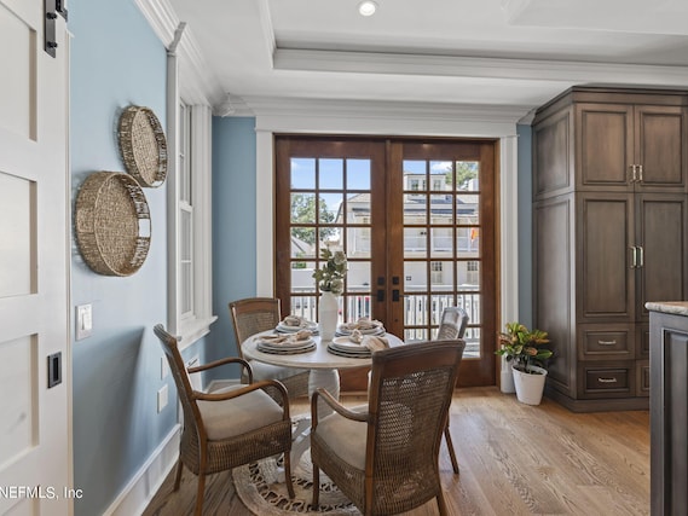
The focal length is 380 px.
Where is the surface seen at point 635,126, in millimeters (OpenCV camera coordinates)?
(2319, -1049, 3053)

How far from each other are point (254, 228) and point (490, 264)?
216 centimetres

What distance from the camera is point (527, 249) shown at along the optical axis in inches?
137

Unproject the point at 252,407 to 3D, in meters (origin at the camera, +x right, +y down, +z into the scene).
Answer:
(-0.45, 0.74, 1.84)

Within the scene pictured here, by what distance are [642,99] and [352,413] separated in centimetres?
340

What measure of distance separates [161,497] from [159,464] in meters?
0.16

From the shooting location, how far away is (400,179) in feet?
11.2

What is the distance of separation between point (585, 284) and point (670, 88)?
171 centimetres

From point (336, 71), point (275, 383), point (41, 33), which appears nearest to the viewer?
point (41, 33)

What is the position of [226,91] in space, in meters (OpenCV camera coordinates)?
(-0.95, -1.34, 3.02)

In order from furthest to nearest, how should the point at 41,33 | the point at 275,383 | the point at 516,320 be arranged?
the point at 516,320
the point at 275,383
the point at 41,33

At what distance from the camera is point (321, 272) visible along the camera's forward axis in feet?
7.25

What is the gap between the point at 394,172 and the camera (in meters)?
3.40

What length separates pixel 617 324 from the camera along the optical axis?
9.94 ft

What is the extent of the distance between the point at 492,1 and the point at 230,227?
2428 millimetres

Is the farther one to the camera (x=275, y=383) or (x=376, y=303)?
(x=376, y=303)

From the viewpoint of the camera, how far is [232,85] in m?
2.91

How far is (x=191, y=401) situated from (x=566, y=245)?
294 cm

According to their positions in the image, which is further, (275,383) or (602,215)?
(602,215)

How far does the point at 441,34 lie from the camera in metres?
2.58

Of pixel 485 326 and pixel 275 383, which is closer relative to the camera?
pixel 275 383

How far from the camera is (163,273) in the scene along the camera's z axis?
215cm

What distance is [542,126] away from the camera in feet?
11.1
